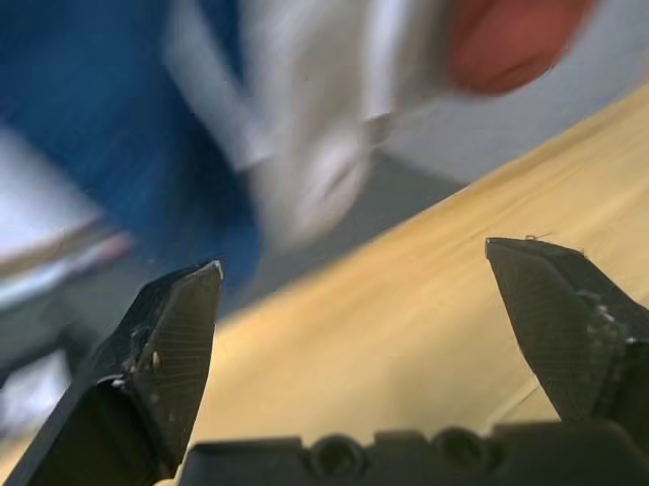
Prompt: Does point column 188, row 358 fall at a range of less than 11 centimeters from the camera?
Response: Yes

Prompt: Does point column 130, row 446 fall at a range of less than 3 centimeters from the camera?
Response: No

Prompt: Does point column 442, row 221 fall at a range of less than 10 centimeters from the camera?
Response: No

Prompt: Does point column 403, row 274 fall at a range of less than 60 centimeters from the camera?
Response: Yes

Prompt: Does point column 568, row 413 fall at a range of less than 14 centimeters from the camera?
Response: Yes

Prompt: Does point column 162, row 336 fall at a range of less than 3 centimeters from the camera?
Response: No

